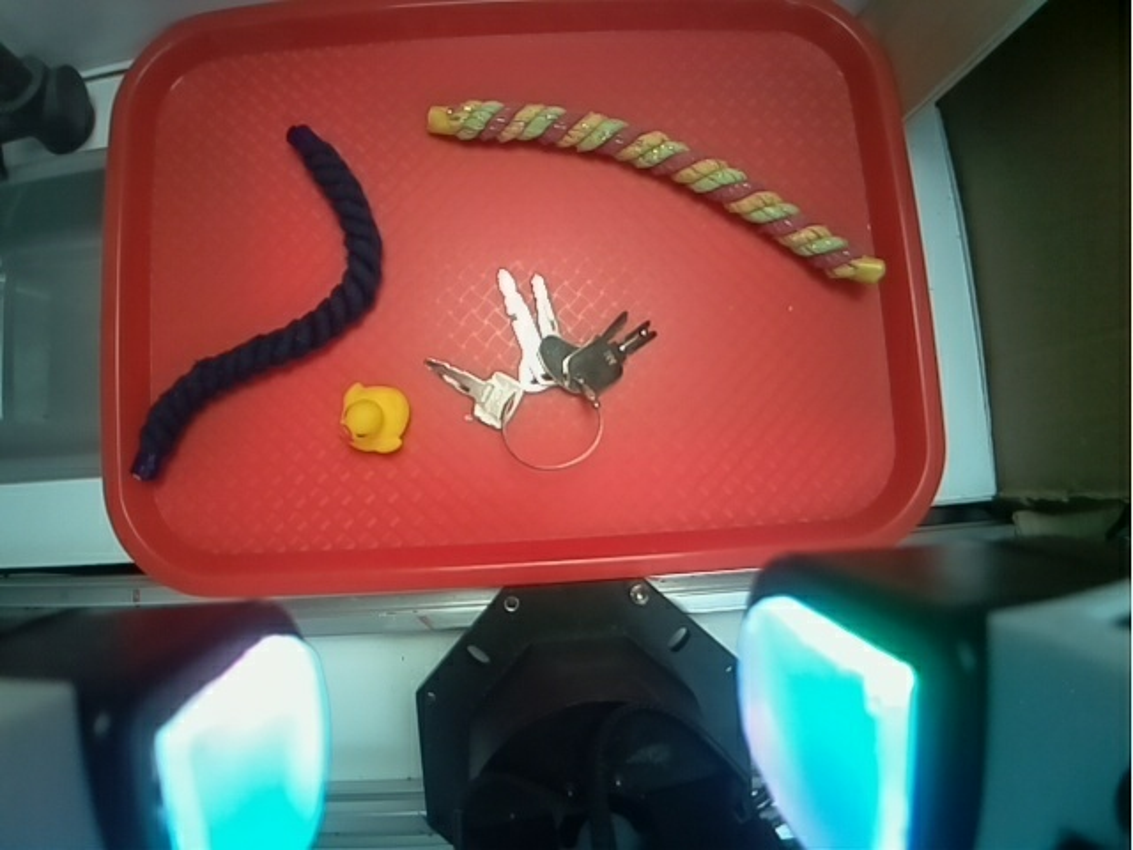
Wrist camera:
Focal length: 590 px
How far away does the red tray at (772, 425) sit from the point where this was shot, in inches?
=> 11 in
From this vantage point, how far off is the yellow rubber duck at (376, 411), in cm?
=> 26 cm
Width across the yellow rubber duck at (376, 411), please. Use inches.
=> 1 in
